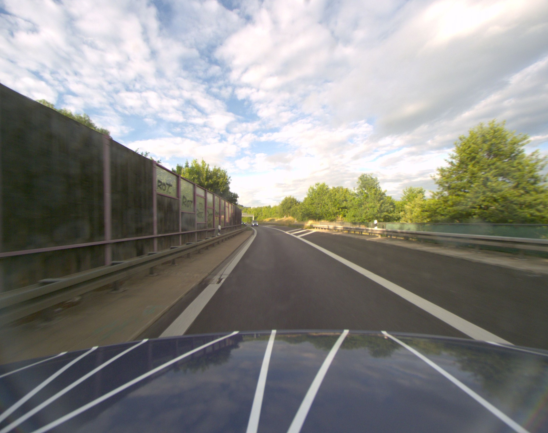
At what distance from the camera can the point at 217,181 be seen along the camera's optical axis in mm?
26047

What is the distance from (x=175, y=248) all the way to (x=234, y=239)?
31.8 feet

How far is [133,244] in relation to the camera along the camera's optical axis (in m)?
5.59

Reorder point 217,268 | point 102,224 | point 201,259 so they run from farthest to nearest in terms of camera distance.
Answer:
1. point 201,259
2. point 217,268
3. point 102,224

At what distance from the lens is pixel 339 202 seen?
58854 millimetres

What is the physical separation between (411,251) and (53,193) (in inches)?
430

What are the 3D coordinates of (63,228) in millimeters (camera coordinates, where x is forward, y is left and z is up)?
(3833, 3770, -212)

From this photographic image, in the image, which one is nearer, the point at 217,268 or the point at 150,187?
the point at 150,187

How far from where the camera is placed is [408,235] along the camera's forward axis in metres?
10.8

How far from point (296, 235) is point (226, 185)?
13488mm

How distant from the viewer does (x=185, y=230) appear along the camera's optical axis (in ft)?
30.8

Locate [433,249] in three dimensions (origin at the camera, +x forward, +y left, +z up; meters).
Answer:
(8.56, -6.43, -1.34)

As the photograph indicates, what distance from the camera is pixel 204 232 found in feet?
40.1

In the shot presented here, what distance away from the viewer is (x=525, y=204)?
10871mm

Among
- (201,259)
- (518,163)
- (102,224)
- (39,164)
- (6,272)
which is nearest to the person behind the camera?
(6,272)

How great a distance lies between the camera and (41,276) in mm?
3473

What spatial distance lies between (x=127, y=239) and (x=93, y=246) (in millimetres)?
1085

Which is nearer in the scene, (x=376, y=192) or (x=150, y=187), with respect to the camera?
(x=150, y=187)

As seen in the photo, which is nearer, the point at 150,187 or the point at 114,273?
the point at 114,273

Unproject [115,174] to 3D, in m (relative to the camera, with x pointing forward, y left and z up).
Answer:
(5.16, 3.79, 1.00)

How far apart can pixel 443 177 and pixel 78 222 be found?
16.0 meters

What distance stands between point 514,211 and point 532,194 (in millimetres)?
1000

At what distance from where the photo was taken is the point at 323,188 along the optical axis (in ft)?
149
